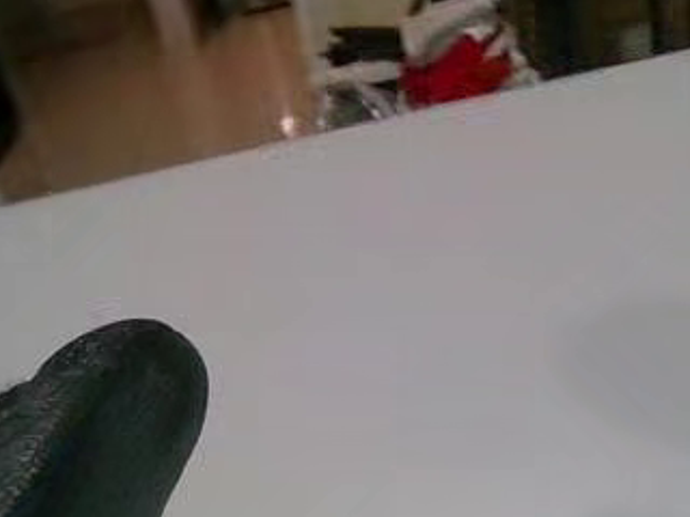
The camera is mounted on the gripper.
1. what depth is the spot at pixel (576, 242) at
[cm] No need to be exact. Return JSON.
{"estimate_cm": 38}
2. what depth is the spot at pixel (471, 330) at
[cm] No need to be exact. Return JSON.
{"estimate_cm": 34}
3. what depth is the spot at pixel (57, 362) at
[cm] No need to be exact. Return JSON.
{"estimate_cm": 9}
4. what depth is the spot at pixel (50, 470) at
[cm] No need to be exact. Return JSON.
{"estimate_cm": 7}
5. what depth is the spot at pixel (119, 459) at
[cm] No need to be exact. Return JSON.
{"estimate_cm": 8}
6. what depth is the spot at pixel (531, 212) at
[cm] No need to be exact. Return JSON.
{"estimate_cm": 42}
